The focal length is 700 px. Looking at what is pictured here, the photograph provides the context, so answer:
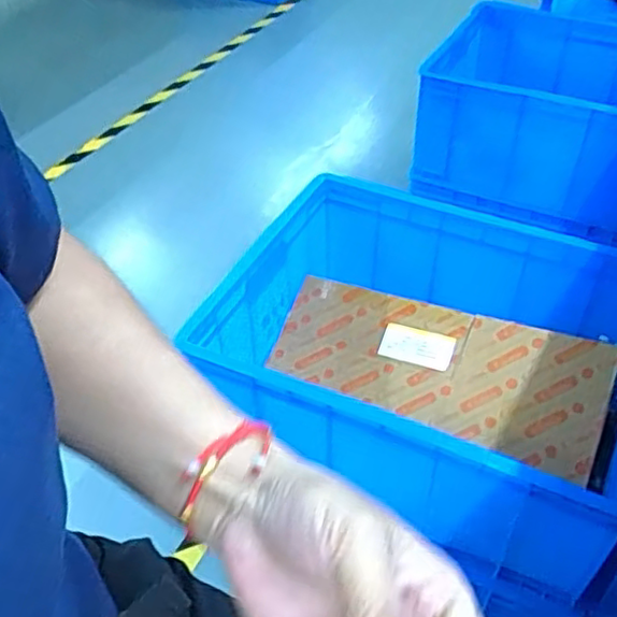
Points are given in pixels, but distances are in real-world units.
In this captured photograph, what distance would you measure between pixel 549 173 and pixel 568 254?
1.461 feet

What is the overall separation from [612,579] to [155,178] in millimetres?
1733

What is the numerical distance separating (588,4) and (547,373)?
122.8 cm

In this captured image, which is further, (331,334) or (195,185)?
(195,185)

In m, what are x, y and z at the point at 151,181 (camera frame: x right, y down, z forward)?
(-0.475, -0.383, 2.117)

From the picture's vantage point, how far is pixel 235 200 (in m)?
2.13

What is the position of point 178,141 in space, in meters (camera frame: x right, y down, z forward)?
(-0.406, -0.522, 2.206)

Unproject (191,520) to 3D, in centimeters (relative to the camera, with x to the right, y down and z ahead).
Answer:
(-5.3, 9.6, 31.1)

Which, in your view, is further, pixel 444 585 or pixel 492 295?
pixel 492 295

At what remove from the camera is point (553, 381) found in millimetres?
897

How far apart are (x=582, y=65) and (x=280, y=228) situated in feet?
3.10

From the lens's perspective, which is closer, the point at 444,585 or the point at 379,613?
the point at 379,613

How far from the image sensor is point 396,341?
97.4 centimetres

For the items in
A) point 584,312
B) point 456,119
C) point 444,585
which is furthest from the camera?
point 456,119

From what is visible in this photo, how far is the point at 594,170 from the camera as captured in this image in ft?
4.29

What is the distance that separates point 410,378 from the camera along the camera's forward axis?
94.6 centimetres

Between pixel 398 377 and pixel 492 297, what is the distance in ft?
0.67

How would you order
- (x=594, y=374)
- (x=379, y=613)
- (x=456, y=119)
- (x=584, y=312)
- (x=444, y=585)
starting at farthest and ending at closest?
(x=456, y=119)
(x=584, y=312)
(x=594, y=374)
(x=444, y=585)
(x=379, y=613)

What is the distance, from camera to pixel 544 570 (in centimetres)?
77.1

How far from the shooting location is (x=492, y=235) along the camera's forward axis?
990mm

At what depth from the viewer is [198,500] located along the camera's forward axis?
0.31 metres

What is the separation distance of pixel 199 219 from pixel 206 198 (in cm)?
8.5

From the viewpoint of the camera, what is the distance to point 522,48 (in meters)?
1.60
